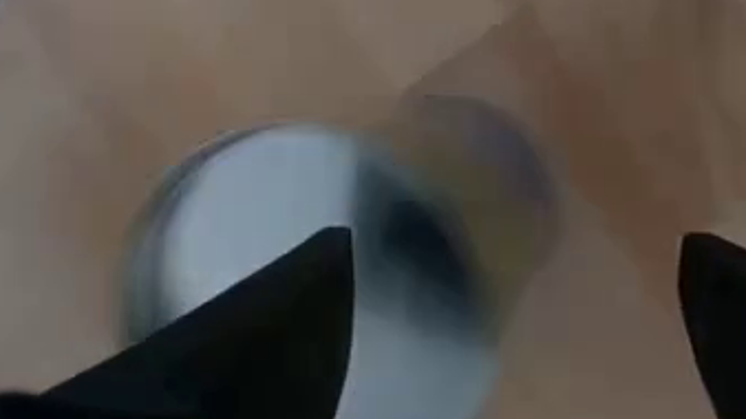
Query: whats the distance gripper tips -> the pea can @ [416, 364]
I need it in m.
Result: 0.026 metres
